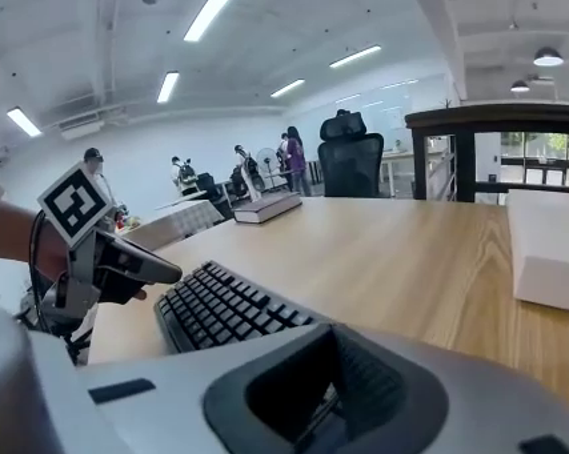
- How far does the keyboard at <228, 302> sit from the surface at <505, 117>?
Options: 2.9 m | 1.4 m | 5.7 m | 0.7 m
- 0.7 m
- How far back is the surface at <399, 64> relative to the keyboard at <228, 302>, as seen by the camera?
Options: 13.2 m | 6.5 m | 3.2 m | 1.6 m
- 3.2 m
- So how far away from us is the surface at <227, 83> in this picture?
Options: 7.3 m | 5.1 m
- 5.1 m
- Which object lies further away from the lens, the surface at <363, 175> or the surface at <328, 61>?
Options: the surface at <363, 175> | the surface at <328, 61>
- the surface at <328, 61>
- If I drew a straight line from the surface at <495, 112> to the surface at <227, 83>, how long would it be?
Options: 1.9 m | 12.0 m | 3.5 m | 6.5 m
- 6.5 m
